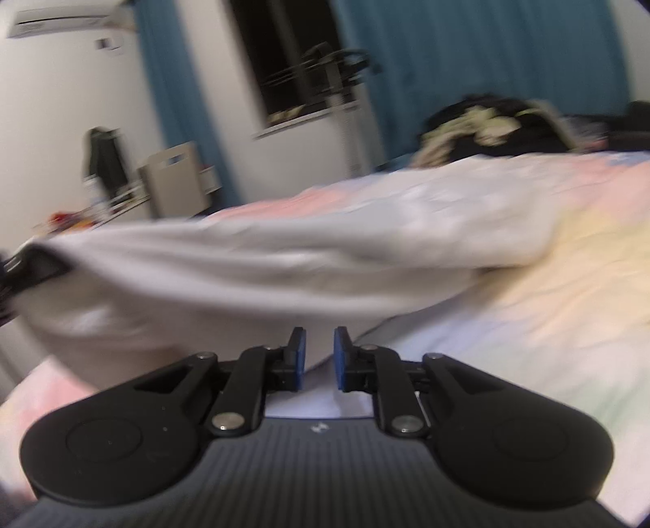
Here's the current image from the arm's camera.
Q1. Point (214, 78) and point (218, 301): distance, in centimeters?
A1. ~203.3 centimeters

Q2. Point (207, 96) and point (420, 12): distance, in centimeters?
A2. ~141.1 centimeters

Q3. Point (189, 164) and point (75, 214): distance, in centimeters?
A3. ~62.7 centimeters

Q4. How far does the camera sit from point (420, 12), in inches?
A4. ~42.3 inches

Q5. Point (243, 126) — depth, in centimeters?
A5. ~176.6 centimeters

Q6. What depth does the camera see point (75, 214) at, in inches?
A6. ~43.1 inches

